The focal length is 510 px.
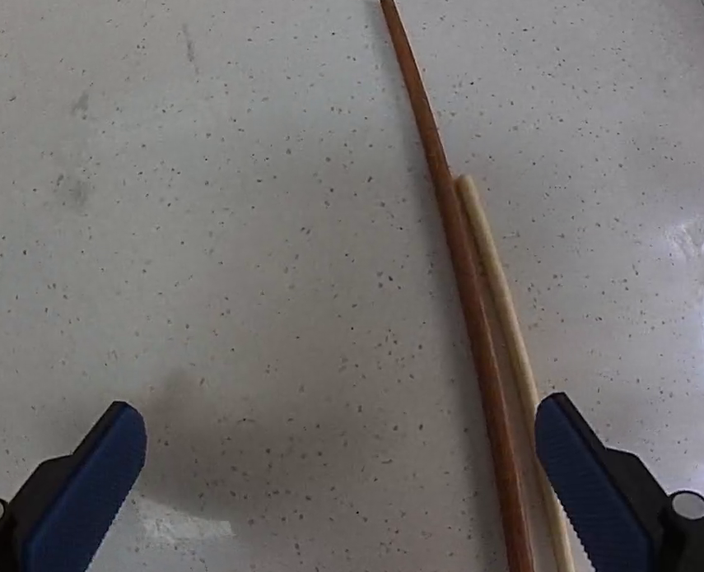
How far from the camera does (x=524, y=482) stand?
0.458ft

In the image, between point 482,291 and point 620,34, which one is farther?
point 620,34

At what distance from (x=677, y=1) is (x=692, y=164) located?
99mm

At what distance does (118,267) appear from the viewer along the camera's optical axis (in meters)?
0.140

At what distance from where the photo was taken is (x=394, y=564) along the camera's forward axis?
13.3 centimetres

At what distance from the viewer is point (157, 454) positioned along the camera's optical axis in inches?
5.20

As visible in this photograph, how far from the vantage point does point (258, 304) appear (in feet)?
0.467

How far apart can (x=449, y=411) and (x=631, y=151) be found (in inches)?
4.61

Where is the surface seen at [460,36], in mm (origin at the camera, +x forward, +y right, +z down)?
(165, 40, -90)

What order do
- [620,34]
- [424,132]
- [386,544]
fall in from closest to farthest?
[386,544] → [424,132] → [620,34]

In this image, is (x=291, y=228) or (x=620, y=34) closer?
(x=291, y=228)

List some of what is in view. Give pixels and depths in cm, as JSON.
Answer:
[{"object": "white speckled counter", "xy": [186, 211], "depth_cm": 14.5}, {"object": "long brown chopstick", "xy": [473, 294], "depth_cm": 14.6}, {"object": "shorter cream chopstick", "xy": [510, 320], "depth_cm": 14.4}]

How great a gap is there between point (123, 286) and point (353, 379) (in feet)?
0.239

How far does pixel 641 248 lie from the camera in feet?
0.516

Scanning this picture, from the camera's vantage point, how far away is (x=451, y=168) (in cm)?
15.5

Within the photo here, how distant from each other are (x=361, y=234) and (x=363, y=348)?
0.110 feet

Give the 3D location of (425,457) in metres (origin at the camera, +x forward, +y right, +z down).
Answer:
(0.139, 0.021, 0.049)

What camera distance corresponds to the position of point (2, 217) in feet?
0.454
